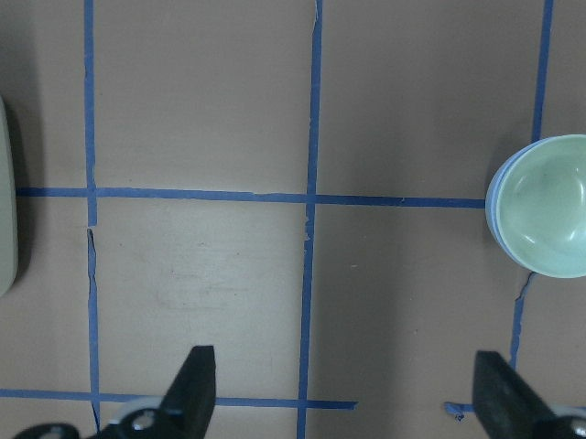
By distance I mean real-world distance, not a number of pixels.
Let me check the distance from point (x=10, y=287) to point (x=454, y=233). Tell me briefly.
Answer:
Somewhere around 19.9 inches.
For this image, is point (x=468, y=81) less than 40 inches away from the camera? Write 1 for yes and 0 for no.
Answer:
1
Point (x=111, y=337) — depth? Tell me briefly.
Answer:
Looks like 19.2 inches.
